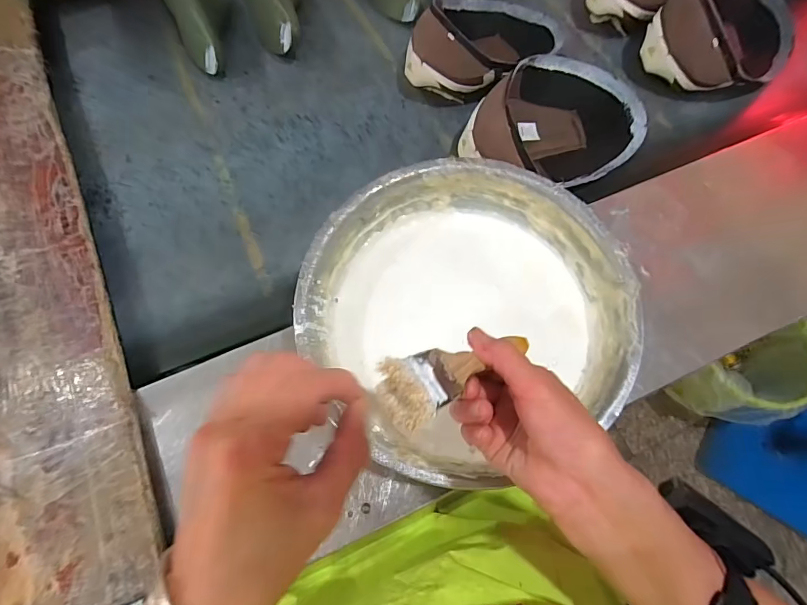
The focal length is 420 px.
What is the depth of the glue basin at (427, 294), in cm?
46.0
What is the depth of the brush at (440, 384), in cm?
27.4
